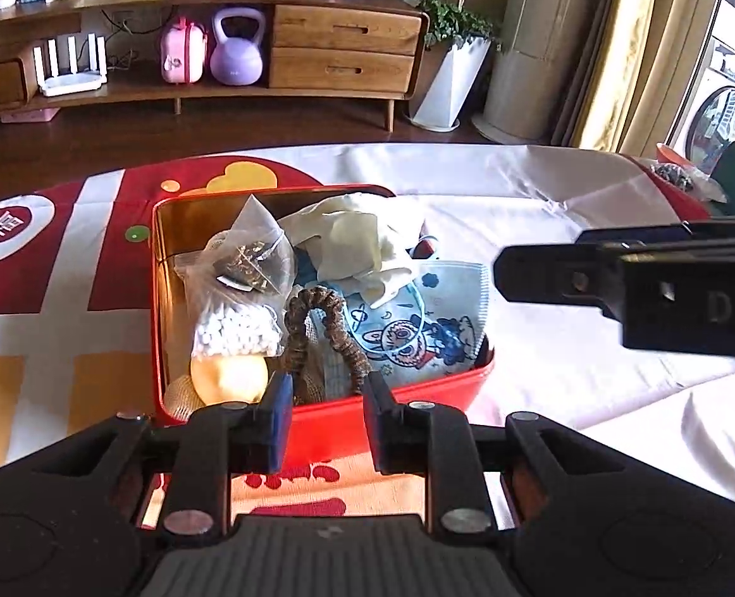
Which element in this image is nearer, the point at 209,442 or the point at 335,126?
the point at 209,442

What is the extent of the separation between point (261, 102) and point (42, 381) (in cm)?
158.7

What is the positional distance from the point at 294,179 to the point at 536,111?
1.503 meters

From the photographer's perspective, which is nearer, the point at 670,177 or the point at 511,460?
the point at 511,460

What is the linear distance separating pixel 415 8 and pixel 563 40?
548mm

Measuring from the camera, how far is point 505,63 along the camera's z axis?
158.7 cm

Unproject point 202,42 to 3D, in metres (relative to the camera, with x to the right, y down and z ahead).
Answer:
(-0.505, -0.801, 1.260)

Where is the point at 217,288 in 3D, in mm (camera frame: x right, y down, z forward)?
(-78, -5, 239)

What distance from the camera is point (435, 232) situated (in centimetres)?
42.2

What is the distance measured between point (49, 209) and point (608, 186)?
1.959 feet

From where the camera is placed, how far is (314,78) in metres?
1.413

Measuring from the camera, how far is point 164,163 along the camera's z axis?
0.435 metres

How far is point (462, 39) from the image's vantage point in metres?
1.422

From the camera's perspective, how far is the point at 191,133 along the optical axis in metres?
1.406

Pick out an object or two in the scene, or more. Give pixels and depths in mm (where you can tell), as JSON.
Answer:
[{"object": "red tin", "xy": [396, 396]}, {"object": "brown scrunchie", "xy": [333, 327], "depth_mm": 238}, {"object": "cartoon face mask", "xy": [422, 323], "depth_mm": 251}, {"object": "cream cloth", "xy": [358, 241], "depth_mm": 267}]

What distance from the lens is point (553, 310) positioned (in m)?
0.379

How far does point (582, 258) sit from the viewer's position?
0.411 ft

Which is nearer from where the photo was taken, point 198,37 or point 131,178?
point 131,178
